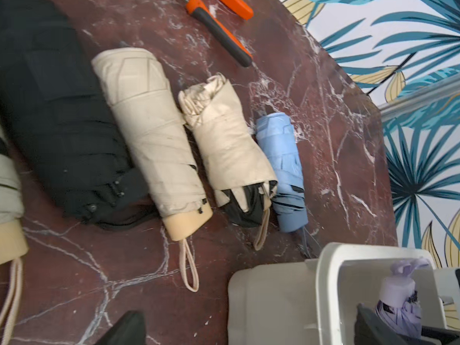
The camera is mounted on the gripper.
the umbrella at [136, 86] target offset from the fingertips ... Left 9 cm, then up 5 cm, then forward 16 cm.
the white storage box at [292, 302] lateral displacement from the fingertips ... Right 4 cm.
fingertip plane to the white storage box ... 8 cm.
